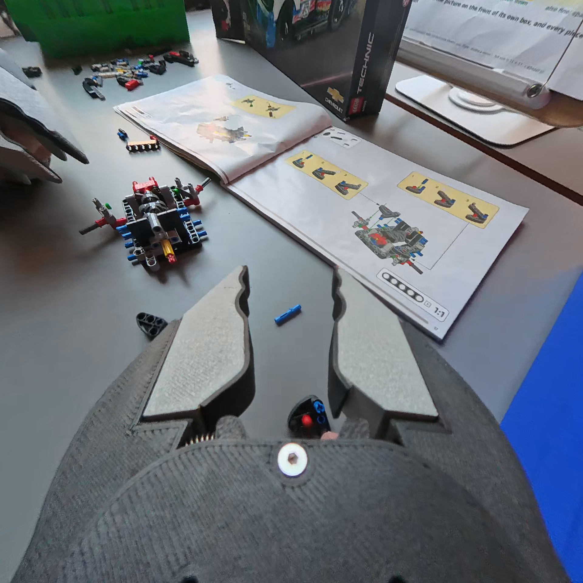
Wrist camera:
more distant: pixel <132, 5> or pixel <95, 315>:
Pixel <132, 5>.
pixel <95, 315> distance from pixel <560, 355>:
33.2 centimetres.
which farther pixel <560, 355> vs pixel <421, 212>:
Pixel <421, 212>.
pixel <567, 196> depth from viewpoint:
28.4 centimetres.
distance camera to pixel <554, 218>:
26.3 centimetres.
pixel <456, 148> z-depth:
33.0 centimetres.
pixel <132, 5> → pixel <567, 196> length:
75.7 centimetres.
